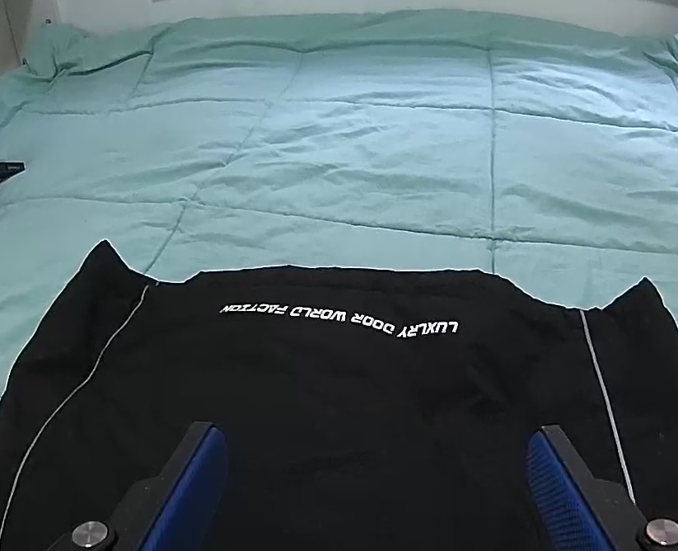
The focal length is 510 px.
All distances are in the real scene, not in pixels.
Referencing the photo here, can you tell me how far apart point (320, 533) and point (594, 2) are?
1107mm

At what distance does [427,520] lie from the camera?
248 mm

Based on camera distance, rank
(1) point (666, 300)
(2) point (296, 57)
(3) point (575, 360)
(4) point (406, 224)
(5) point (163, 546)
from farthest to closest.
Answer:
(2) point (296, 57) → (4) point (406, 224) → (1) point (666, 300) → (3) point (575, 360) → (5) point (163, 546)

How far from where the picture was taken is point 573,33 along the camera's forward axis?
90.0cm

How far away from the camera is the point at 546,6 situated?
91.1 cm

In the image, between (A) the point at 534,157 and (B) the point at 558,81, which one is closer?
(A) the point at 534,157

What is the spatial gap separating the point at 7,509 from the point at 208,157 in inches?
22.00

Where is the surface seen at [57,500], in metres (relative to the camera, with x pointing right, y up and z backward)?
(-0.182, -0.138, -0.262)

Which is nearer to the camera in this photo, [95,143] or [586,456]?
[586,456]

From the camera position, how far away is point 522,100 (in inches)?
30.83

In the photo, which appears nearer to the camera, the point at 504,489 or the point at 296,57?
the point at 504,489

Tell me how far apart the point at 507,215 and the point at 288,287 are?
0.308 meters

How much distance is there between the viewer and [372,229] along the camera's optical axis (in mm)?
563

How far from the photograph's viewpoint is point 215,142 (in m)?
0.743

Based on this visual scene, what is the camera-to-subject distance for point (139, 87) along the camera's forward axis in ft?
3.148

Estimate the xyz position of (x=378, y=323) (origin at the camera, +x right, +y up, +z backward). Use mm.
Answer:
(27, -33, -346)

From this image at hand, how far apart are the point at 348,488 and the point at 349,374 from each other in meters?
0.075

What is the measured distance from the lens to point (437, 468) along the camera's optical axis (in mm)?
271

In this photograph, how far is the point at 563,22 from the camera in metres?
0.916

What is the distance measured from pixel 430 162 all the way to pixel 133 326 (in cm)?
43.5

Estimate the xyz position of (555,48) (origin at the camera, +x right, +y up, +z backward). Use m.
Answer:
(0.429, 0.468, -0.888)

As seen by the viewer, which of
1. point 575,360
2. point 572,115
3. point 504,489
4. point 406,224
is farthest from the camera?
point 572,115

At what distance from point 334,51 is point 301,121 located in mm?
298
